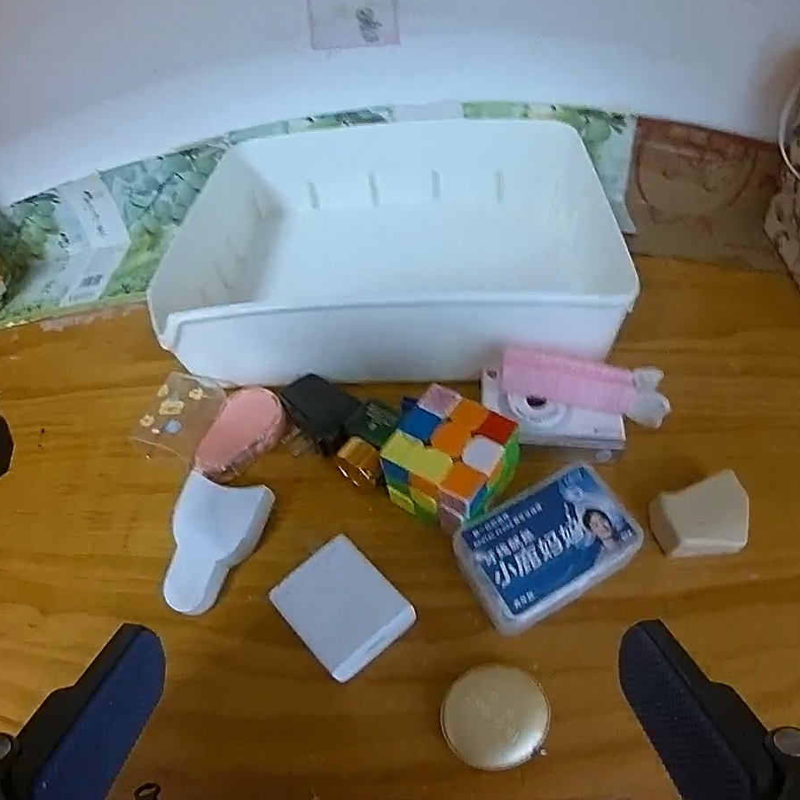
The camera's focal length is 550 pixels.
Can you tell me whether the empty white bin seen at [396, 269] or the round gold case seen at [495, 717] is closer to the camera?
the round gold case
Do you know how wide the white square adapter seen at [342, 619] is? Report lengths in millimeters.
Something like 54 mm.
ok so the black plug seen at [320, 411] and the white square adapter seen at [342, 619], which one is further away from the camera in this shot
The black plug is more distant.
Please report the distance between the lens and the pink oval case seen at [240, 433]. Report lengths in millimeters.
Roughly 351 mm.
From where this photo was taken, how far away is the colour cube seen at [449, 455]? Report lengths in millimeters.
Its depth is about 279 mm.
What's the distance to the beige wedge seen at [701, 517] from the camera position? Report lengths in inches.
Roughly 10.8 in from the viewpoint.
